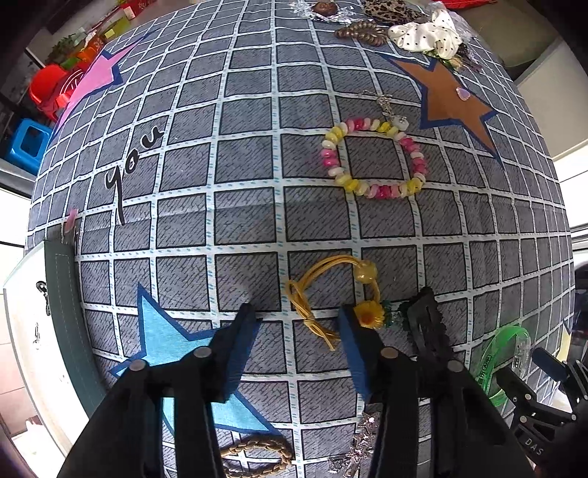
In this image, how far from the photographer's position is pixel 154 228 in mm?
129

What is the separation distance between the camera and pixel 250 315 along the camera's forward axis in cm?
11.4

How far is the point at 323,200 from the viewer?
0.131 m

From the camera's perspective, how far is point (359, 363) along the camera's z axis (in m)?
0.079

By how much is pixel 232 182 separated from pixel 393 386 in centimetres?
13.3

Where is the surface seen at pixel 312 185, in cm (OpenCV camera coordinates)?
(1.0, -3.9, 13.1)

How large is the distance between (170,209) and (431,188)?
17.7 cm

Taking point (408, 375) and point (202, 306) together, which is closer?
point (408, 375)

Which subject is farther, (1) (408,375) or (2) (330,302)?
(2) (330,302)

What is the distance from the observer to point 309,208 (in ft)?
0.426

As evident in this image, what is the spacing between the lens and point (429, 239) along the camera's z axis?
128mm

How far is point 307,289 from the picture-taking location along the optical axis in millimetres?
126

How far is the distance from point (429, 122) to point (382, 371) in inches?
7.09

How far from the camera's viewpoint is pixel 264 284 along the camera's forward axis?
4.95 inches

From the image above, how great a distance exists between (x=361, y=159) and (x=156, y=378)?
6.27 inches

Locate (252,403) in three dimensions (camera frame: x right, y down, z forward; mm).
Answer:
(-28, 96, 117)

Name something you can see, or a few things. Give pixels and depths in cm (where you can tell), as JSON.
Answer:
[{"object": "braided brown ring", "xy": [257, 456]}, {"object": "black hair clip", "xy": [428, 327], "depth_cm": 11.8}, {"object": "white jewelry tray", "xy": [26, 331]}, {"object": "yellow cord bracelet", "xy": [323, 291]}, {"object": "white bow", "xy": [426, 37]}]
